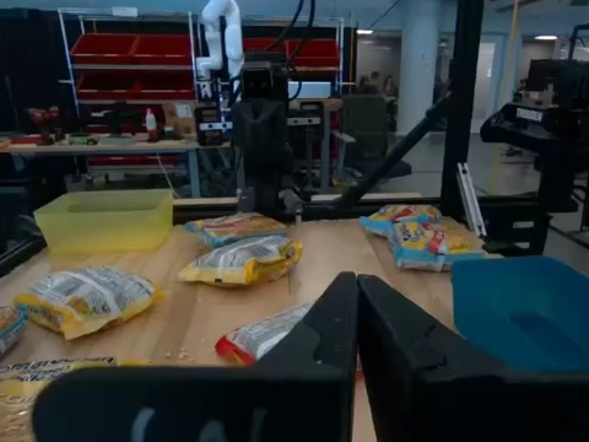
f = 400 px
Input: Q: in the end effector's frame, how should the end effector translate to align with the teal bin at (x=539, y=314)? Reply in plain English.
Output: Slide 24.2 centimeters to the right and 20.3 centimeters down.
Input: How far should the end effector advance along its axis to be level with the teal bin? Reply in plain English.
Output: 30.8 centimeters along the approach axis.
